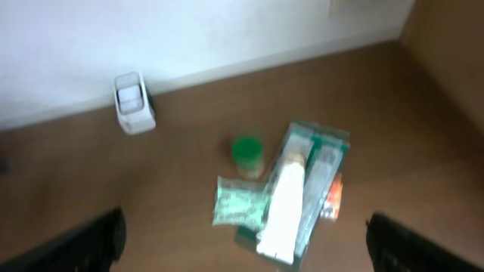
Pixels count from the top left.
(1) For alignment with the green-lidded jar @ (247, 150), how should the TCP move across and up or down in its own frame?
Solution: It's 1.4 cm to the right and 17.3 cm down in the gripper's frame.
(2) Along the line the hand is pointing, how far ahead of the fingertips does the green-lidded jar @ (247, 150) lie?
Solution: Around 38.4 cm to go.
